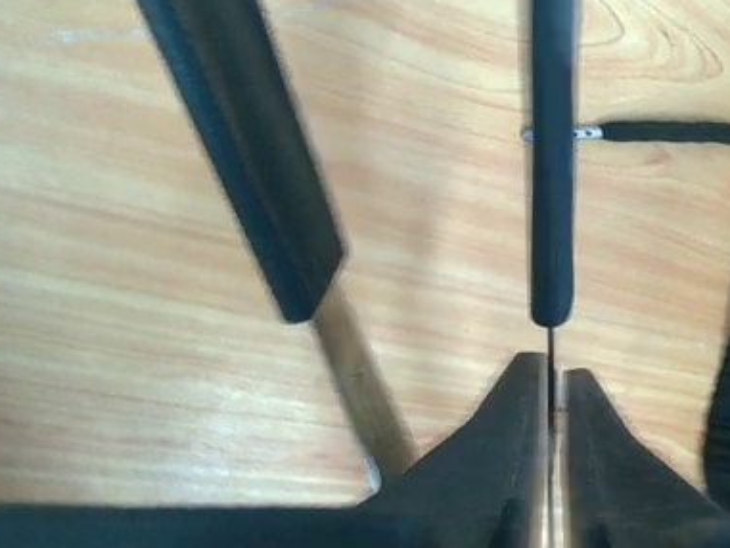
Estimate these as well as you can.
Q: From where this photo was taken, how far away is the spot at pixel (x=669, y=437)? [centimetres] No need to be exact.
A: Approximately 23 centimetres.
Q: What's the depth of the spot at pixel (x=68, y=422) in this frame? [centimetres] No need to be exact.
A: The depth is 18 centimetres.
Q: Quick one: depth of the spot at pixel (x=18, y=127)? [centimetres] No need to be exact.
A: I'd estimate 16 centimetres.
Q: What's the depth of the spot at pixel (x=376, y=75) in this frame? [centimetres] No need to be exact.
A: It's 18 centimetres away.
